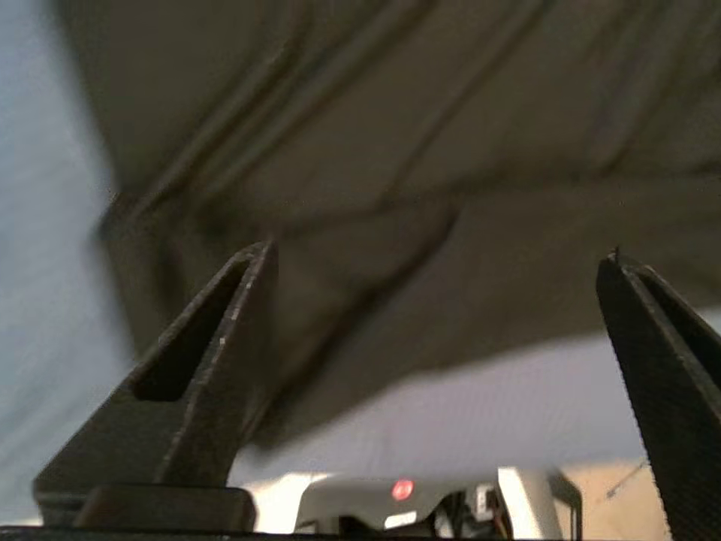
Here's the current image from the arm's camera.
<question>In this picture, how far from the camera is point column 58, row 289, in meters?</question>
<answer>0.257</answer>
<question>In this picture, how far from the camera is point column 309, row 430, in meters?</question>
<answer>0.283</answer>
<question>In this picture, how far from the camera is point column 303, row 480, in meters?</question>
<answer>0.295</answer>
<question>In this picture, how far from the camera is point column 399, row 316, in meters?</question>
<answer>0.290</answer>
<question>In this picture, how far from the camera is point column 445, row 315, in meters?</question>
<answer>0.295</answer>
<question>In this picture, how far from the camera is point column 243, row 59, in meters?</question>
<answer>0.261</answer>
